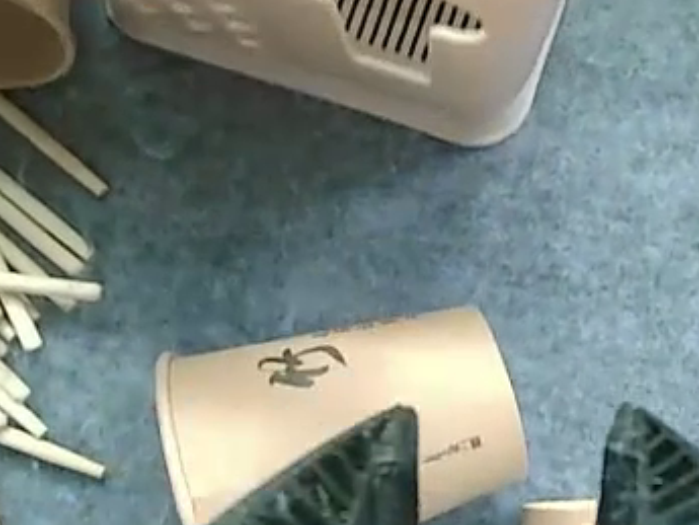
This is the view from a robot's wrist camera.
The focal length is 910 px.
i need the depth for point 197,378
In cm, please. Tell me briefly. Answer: It's about 24.1 cm away.
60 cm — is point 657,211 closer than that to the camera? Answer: Yes.
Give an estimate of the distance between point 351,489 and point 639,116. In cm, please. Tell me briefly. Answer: About 21.6 cm, straight-line.
